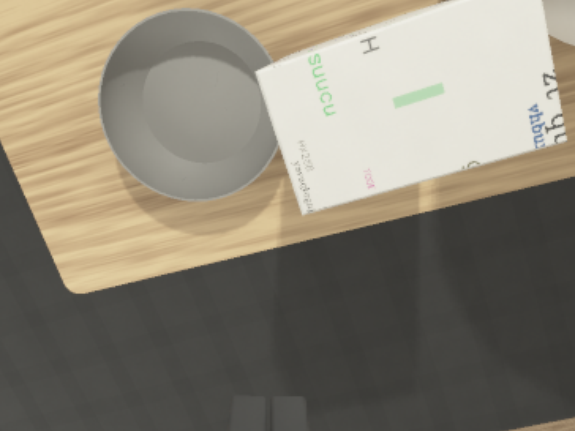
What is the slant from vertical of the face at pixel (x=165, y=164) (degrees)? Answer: 40
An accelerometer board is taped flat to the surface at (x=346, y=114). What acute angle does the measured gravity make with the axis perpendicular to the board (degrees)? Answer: 0
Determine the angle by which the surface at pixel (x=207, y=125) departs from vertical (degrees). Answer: 90
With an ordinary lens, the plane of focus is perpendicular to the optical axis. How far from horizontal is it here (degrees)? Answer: 20
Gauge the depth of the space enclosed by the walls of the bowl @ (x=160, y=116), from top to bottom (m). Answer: 0.03
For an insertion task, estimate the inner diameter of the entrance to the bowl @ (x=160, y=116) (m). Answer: 0.11
